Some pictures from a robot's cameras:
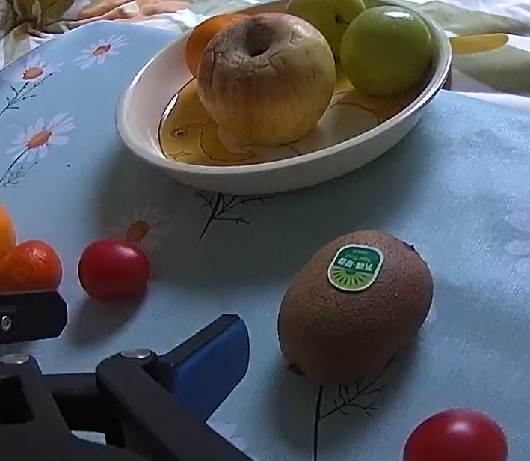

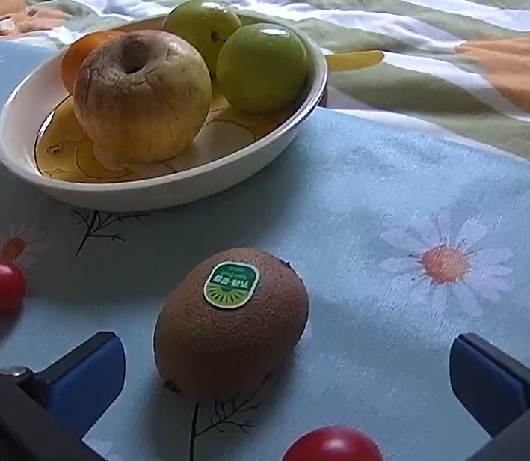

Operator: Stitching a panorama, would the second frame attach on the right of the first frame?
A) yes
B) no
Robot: A
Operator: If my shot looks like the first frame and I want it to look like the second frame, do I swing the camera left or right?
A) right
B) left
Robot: A
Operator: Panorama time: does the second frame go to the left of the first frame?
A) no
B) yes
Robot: A
